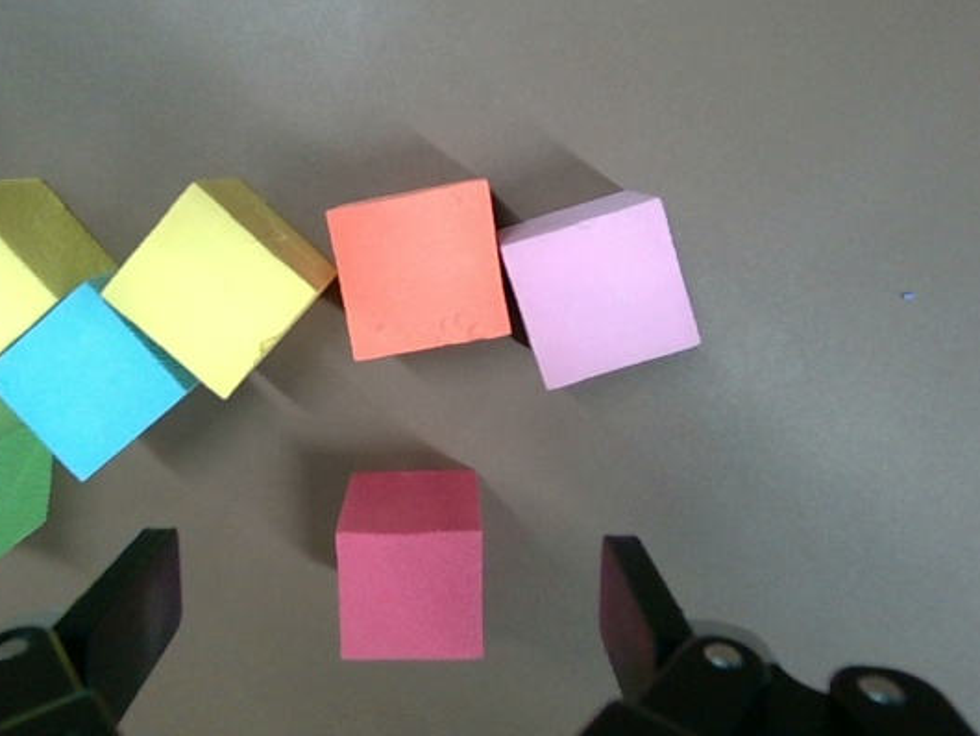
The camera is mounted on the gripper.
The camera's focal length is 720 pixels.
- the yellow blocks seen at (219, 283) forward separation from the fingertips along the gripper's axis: 11.6 centimeters.
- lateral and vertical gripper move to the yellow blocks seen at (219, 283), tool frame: Left by 7.3 centimeters, up by 5.9 centimeters.
